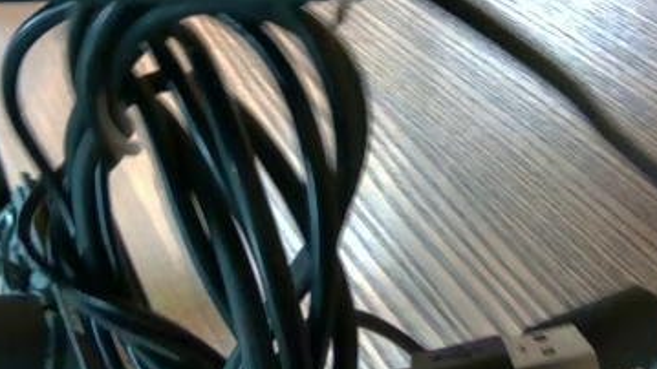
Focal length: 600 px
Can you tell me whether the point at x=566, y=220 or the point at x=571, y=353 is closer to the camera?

point at x=571, y=353

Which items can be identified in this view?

Coiled dark cables, a connector-like object, and a wood-grain surface.

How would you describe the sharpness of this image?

The image is rather soft and blurry, with little fine detail visible.

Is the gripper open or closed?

It cannot be determined from this view.

